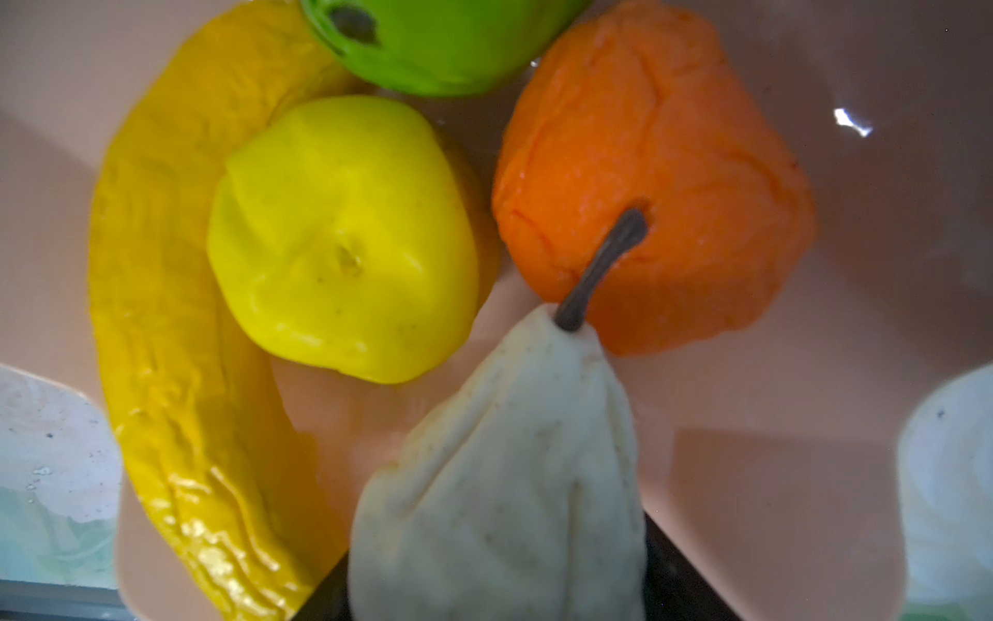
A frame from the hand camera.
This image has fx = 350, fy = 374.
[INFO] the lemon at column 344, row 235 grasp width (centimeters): 6
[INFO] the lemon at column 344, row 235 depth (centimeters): 7
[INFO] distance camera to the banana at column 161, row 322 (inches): 3
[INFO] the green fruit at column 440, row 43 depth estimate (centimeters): 6
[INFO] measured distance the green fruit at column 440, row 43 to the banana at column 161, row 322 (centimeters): 8
